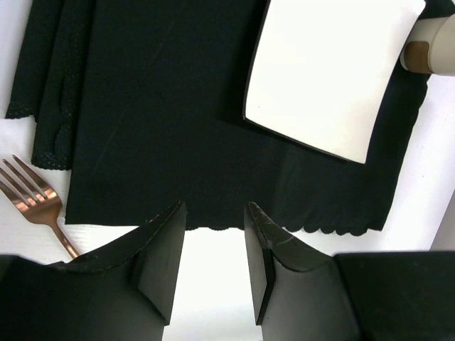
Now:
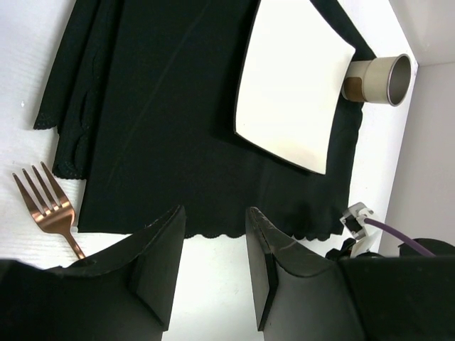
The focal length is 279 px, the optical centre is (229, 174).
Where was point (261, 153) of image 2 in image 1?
[282, 138]
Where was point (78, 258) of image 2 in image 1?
[66, 249]
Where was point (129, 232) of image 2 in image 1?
[123, 225]
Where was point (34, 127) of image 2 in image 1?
[6, 117]
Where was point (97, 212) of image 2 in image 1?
[85, 204]
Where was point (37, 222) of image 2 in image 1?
[22, 213]
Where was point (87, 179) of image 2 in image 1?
[72, 170]
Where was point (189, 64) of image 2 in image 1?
[190, 35]
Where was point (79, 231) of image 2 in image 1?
[66, 222]
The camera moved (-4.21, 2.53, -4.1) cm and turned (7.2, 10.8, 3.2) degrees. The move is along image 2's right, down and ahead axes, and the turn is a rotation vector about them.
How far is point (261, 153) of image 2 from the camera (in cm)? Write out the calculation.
Same point in image 1: (282, 138)
Lens distortion: small
Without the rotation = (282, 138) rotated by (-7.2, -10.8, -3.2) degrees = (227, 172)
Shift in x = 227 - 261 = -34 px
Pixels from centre = 227 - 229 = -2 px
Depth = (focal length · move right - pixels from centre · move ahead) / shift = (279 · (-4.21) - (-2) · (-4.1)) / (-34) = (-1174.59 - 8.2) / (-34) = -1182.79 / (-34) = 34.8 cm
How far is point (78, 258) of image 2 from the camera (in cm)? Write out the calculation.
Same point in image 1: (66, 249)
Lens distortion: small
Without the rotation = (66, 249) rotated by (-7.2, -10.8, -3.2) degrees = (-19, 315)
Shift in x = -19 - 78 = -97 px
Pixels from centre = -19 - 229 = -248 px
Depth = (focal length · move right - pixels from centre · move ahead) / shift = (279 · (-4.21) - (-248) · (-4.1)) / (-97) = (-1174.59 - 1016.8) / (-97) = -2191.39 / (-97) = 22.6 cm
